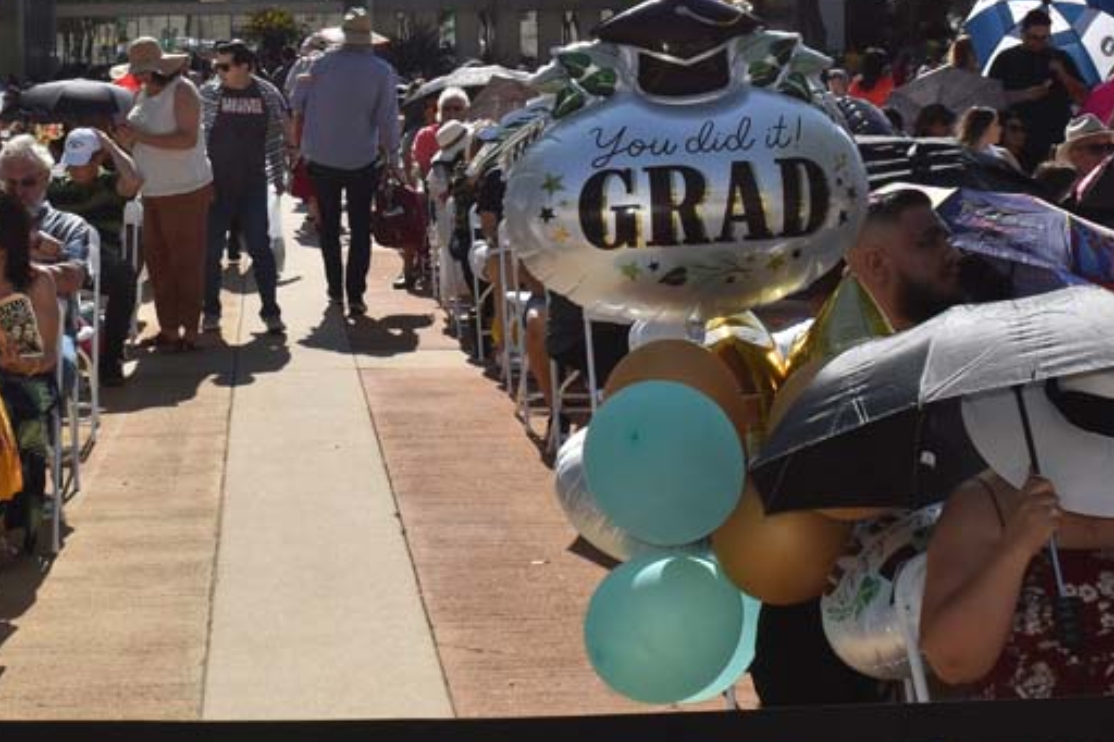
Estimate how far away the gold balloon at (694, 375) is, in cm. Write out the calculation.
Edge pixels: (607, 377), (755, 422)
Actual span ≈ 30.2 cm
Span in the image = √((755 − 607)² + (422 − 377)²) = 155 px
Focal length ≈ 2230 px
Depth = focal length × actual span ÷ span in the image = 2230 × 30.2 ÷ 155 = 434.5 cm
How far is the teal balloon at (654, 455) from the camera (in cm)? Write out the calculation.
Edge pixels: (663, 380), (663, 550)
Actual span ≈ 31.0 cm
Span in the image = 550 − 380 = 170 px
Depth = focal length × actual span ÷ span in the image = 2230 × 31.0 ÷ 170 = 406.6 cm
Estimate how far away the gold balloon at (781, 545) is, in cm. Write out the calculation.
Edge pixels: (715, 531), (833, 572)
Actual span ≈ 23.2 cm
Span in the image = √((833 − 715)² + (572 − 531)²) = 125 px
Depth = focal length × actual span ÷ span in the image = 2230 × 23.2 ÷ 125 = 413.9 cm
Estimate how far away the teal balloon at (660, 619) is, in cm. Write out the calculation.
Edge pixels: (582, 628), (756, 628)
Actual span ≈ 31.8 cm
Span in the image = 756 − 582 = 174 px
Depth = focal length × actual span ÷ span in the image = 2230 × 31.8 ÷ 174 = 407.6 cm
